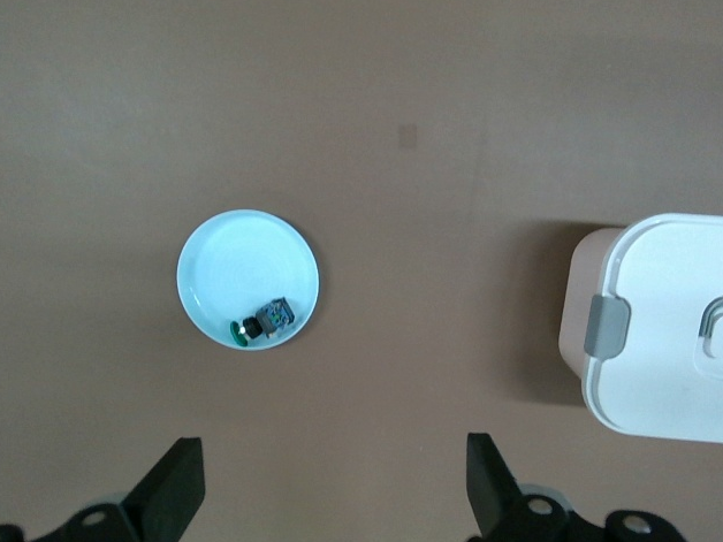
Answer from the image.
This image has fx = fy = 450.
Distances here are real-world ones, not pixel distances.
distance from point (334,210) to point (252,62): 20.7 cm.
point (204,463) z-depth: 64.4 cm.
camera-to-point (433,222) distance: 58.4 cm.
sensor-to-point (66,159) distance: 57.7 cm.
